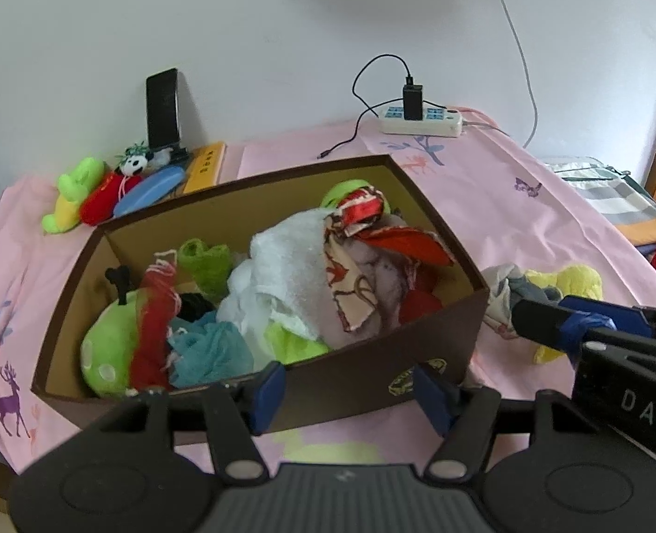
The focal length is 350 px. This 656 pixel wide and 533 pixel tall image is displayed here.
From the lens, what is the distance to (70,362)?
0.220 meters

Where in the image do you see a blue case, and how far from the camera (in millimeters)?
[150,191], 523 millimeters

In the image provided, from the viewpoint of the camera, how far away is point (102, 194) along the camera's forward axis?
54.9cm

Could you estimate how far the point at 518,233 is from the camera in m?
0.381

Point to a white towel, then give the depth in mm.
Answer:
(290,264), 254 mm

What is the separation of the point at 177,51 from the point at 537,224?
2.304 feet

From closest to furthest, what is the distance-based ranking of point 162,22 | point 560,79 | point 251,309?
point 251,309 → point 162,22 → point 560,79

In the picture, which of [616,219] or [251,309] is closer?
[251,309]

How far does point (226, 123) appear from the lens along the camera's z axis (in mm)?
672

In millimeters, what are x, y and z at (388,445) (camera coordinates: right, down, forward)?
(43, 131, 227)

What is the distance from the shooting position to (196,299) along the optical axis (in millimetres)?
337

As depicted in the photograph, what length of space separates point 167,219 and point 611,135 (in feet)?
4.161

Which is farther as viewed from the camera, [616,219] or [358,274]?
[616,219]

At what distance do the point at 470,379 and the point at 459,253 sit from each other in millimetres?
106

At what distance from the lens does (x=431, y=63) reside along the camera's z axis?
2.120ft

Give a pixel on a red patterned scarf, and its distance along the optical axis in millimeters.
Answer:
(374, 226), 256 millimeters

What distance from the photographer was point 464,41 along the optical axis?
61.5 centimetres

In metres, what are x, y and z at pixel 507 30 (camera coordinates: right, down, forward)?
(0.411, -0.569, 0.594)

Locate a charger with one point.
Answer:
(413,103)

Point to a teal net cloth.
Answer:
[216,347]

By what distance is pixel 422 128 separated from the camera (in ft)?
2.042

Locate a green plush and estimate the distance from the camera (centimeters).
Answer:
(108, 342), 22.5 centimeters

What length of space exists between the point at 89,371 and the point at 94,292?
9.5cm
